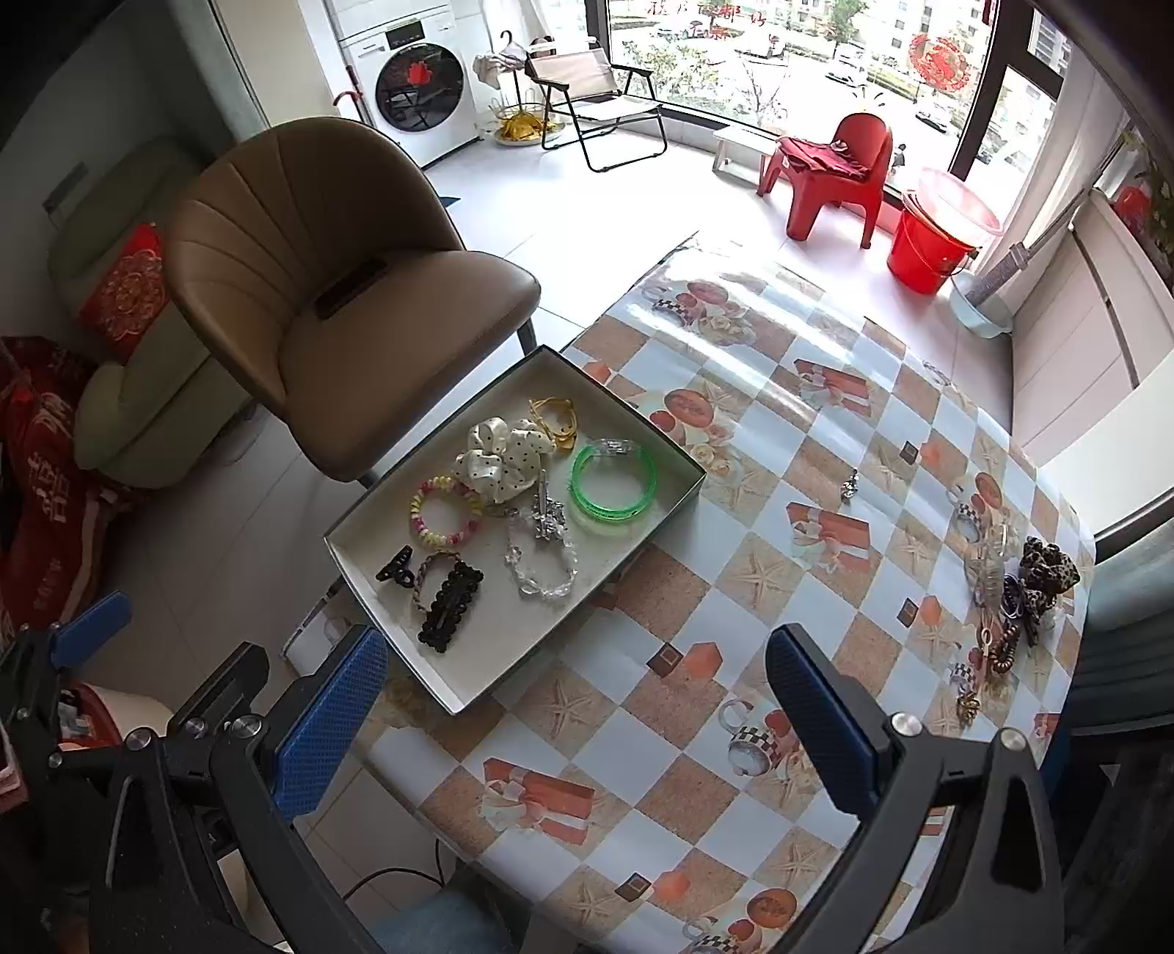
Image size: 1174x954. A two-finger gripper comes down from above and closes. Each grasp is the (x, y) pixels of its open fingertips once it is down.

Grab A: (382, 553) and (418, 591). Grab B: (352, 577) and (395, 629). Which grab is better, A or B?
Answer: A

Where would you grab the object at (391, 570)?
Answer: [[387, 554], [414, 588]]

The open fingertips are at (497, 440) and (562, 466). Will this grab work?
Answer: Yes

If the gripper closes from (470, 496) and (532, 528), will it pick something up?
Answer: No

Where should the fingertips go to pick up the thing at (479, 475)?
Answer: [[491, 447], [561, 468]]

